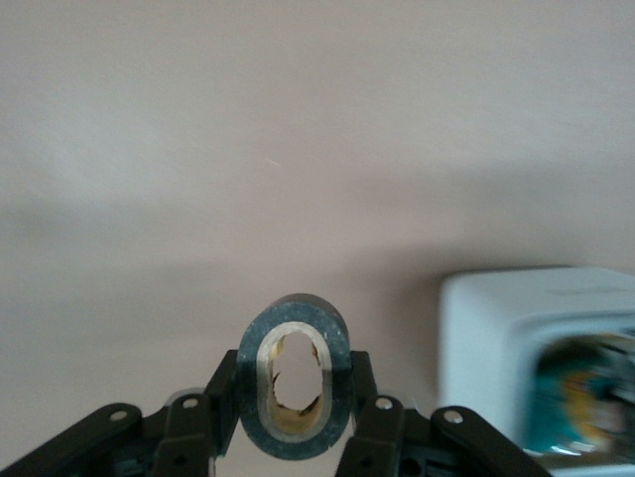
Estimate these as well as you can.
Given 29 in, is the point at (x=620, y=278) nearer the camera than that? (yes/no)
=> Yes
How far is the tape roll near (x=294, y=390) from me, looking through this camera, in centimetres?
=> Around 33.8 cm
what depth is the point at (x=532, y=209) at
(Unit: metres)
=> Around 0.319 m
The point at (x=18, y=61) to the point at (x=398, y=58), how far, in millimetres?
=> Around 279 mm
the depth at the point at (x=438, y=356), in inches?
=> Around 13.3 in
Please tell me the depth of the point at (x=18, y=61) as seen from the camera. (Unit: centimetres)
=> Around 27.8 cm
